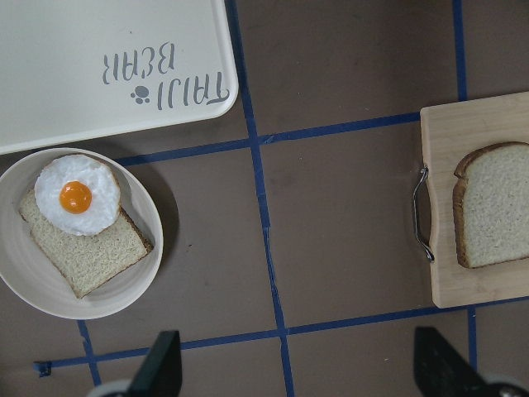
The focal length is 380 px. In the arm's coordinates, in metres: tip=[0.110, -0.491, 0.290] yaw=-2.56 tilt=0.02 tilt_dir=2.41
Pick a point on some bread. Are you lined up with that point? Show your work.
Bread: pixel (491, 189)
Spot straight below the gripper: (275, 214)
Offset right in the picture ≈ 0.236 m
Offset up in the picture ≈ 0.026 m
Picture right, in the arm's axes = (cos(yaw), sin(yaw)) = (cos(-2.56), sin(-2.56)) = (-0.836, -0.549)
Picture up, in the arm's axes = (-sin(yaw), cos(yaw)) = (0.549, -0.836)
Move = offset right × picture right + offset up × picture up = 0.236 × (-0.836, -0.549) + 0.026 × (0.549, -0.836) = (-0.183, -0.151) m
Target = tip + move = (0.110, -0.491) + (-0.183, -0.151) = (-0.073, -0.642) m
Length of the move = √((-0.183)² + (-0.151)²) = 0.237 m
Lined up (within 0.02 m)? 0.237 ≥ 0.02, so no
